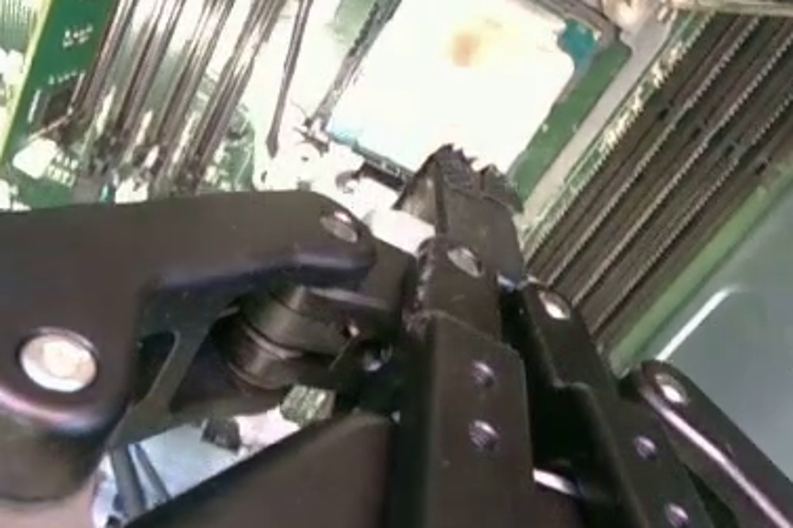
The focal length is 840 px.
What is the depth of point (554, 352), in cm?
11.4
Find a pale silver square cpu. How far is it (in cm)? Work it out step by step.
Pixel: (455, 70)
Edges: (379, 34), (533, 133)
Size in the image = √((533 − 379)² + (133 − 34)²) = 183 px
True size ≈ 4.3 cm
Depth = focal length × true size ÷ size in the image = 840 × 4.3 ÷ 183 = 19.7 cm
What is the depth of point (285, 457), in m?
0.076
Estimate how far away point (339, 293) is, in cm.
10.9
